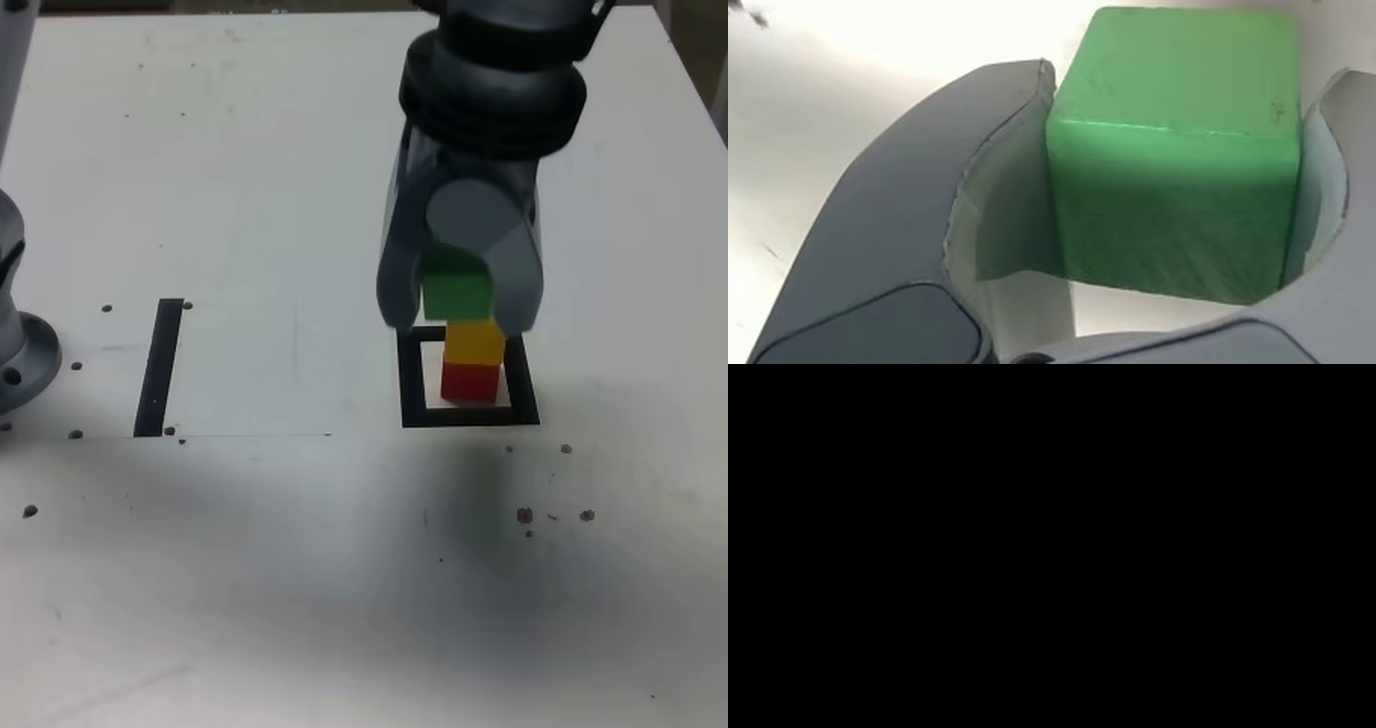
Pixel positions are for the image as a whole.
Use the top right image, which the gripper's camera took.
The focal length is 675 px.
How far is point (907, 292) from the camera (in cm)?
7.5
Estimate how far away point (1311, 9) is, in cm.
24.4
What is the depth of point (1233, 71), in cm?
11.3
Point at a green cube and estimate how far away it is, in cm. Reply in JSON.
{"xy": [1173, 149], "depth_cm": 10.3}
